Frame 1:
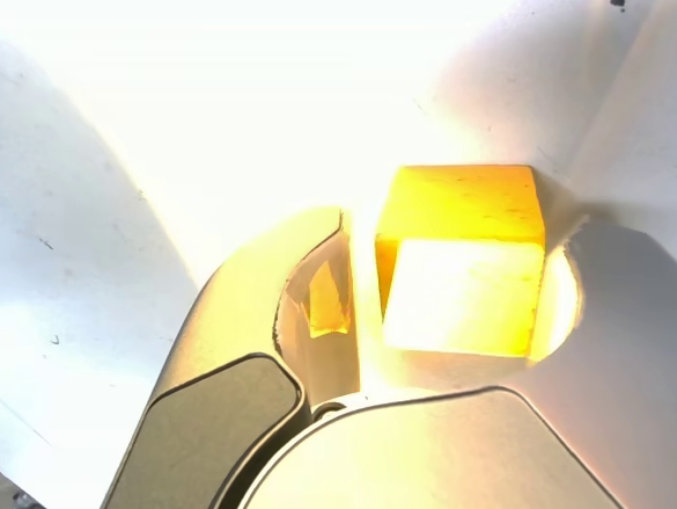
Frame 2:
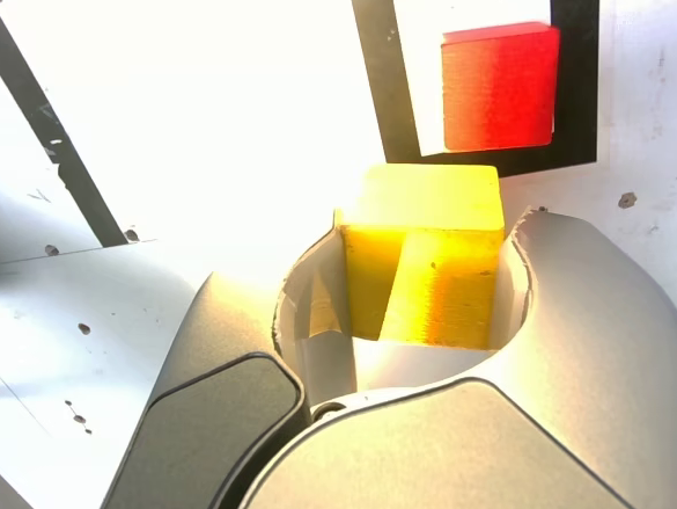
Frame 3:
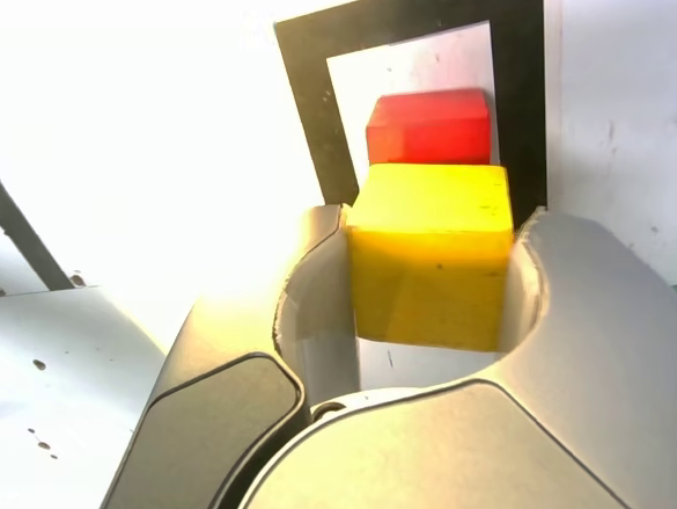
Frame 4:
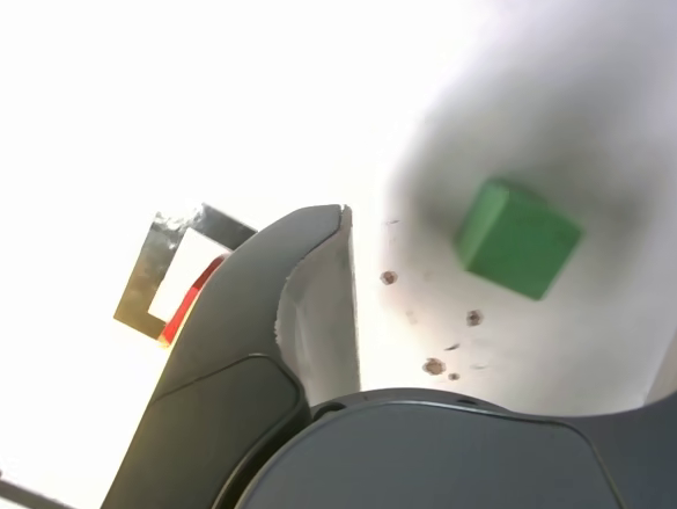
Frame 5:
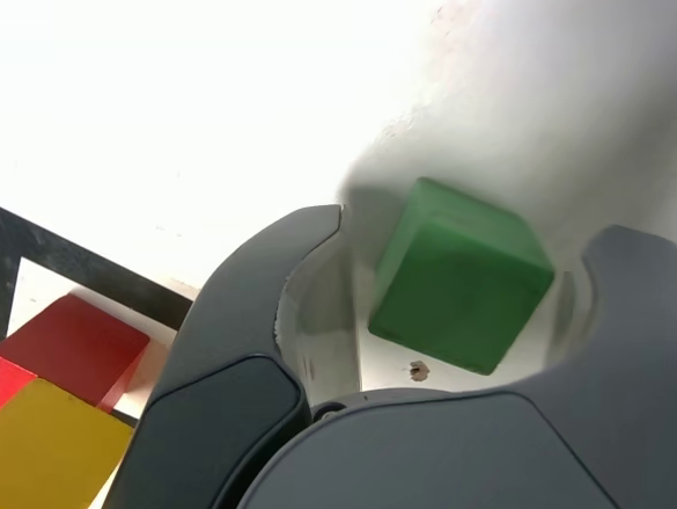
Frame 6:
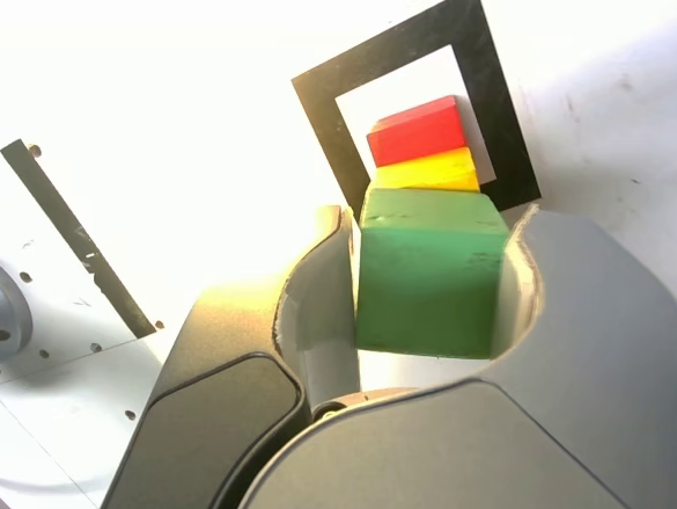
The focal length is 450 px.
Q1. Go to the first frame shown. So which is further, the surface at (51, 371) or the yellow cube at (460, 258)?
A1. surface at (51, 371)

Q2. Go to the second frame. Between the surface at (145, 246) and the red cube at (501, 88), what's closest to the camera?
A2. red cube at (501, 88)

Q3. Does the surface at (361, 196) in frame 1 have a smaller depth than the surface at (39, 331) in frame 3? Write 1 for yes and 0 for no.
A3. 1

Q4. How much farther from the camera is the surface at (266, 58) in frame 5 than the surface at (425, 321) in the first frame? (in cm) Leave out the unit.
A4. 3

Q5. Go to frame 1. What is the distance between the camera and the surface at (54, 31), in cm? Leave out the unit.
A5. 14

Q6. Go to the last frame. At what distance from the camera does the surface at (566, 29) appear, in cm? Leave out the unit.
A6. 20

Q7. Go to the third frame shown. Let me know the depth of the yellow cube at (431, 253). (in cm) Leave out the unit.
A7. 11

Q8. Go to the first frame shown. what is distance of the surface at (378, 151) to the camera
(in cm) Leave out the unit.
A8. 14

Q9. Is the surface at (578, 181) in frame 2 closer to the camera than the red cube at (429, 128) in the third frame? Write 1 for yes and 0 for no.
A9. 0

